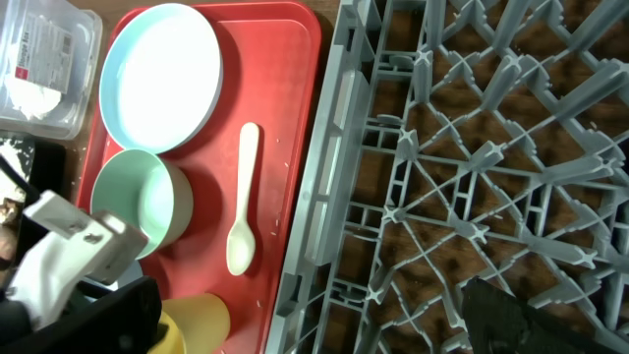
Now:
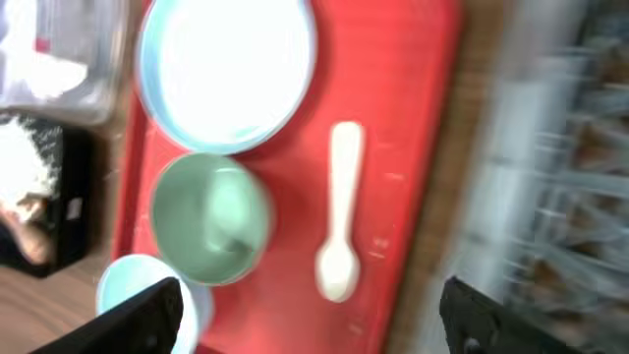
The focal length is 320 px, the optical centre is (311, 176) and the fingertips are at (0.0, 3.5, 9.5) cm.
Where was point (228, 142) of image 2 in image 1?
[162, 145]
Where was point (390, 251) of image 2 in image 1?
[280, 228]
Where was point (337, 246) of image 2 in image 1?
[239, 226]
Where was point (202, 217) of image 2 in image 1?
[137, 209]
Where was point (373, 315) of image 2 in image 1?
[270, 287]
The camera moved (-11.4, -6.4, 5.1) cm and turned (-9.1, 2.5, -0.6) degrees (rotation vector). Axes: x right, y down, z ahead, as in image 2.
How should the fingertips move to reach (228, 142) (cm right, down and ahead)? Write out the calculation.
In image 1: (162, 145)
Lens distortion: small
Corrected for the turn = (162, 145) rotated by (9.1, -2.5, 0.6) degrees = (141, 89)
Shift in x = 141 - 228 = -87 px
Pixels from centre = 141 - 311 = -170 px
Depth = (focal length * move right - pixels from centre * move ahead) / shift = (320 * (-11.4) - (-170) * 5.1) / (-87) = (-3648 - (-867)) / (-87) = -2781 / (-87) = 32.0 cm
Right of the camera = (x - centre x) * depth / focal length = (228 - 311) * 32.0 / 320 = -8.3 cm
Down from the camera = (y - centre y) * depth / focal length = (142 - 176) * 32.0 / 320 = -3.4 cm
Offset = (right, down, depth) - fingertips = (-8.3, -3.4, 32.0) - (0.0, 3.5, 9.5) = (-8.3, -6.9, 22.5) cm
Between the fingers? no
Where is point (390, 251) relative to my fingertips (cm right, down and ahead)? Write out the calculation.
In image 1: (280, 228)
Lens distortion: small
Corrected for the turn = (280, 228) rotated by (9.1, -2.5, 0.6) degrees = (266, 176)
Shift in x = 266 - 390 = -124 px
Pixels from centre = 266 - 311 = -45 px
Depth = (focal length * move right - pixels from centre * move ahead) / shift = (320 * (-11.4) - (-45) * 5.1) / (-124) = (-3648 - (-229.5)) / (-124) = -3418.5 / (-124) = 27.6 cm
Right of the camera = (x - centre x) * depth / focal length = (390 - 311) * 27.6 / 320 = 6.8 cm
Down from the camera = (y - centre y) * depth / focal length = (251 - 176) * 27.6 / 320 = 6.5 cm
Offset = (right, down, depth) - fingertips = (6.8, 6.5, 27.6) - (0.0, 3.5, 9.5) = (6.8, 3.0, 18.1) cm
Between the fingers? no
